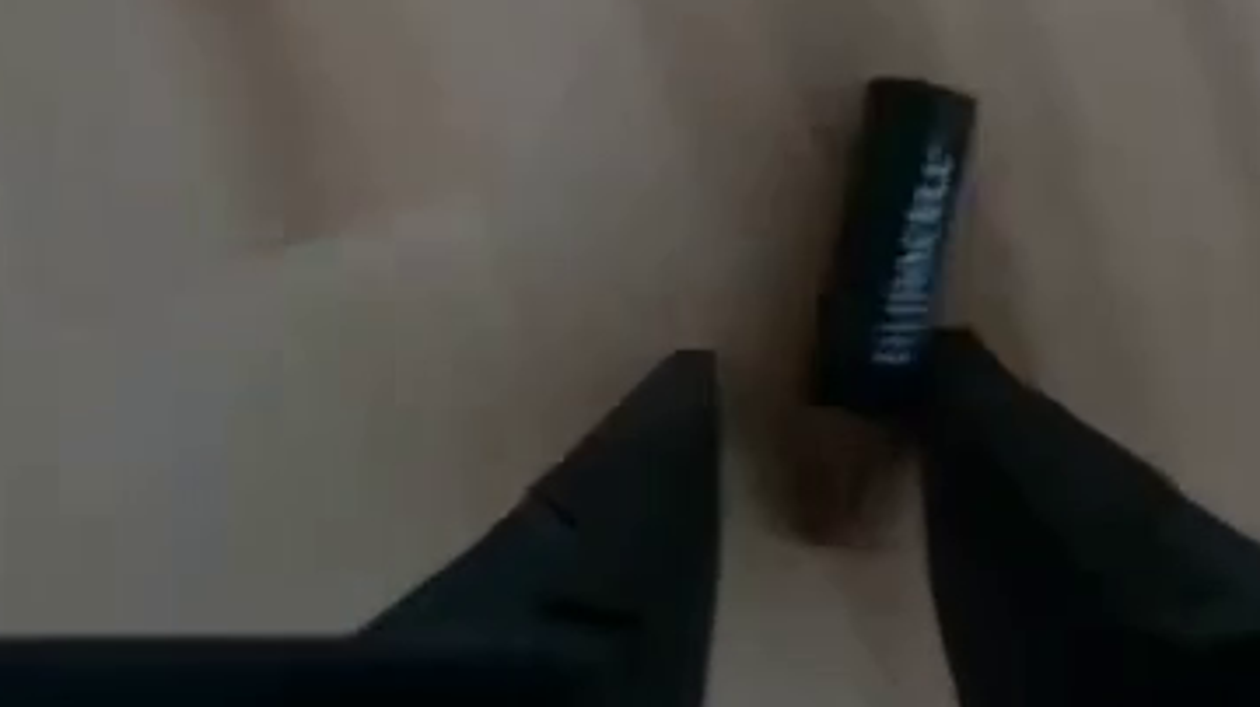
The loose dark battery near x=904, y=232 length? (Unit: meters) 0.026 m
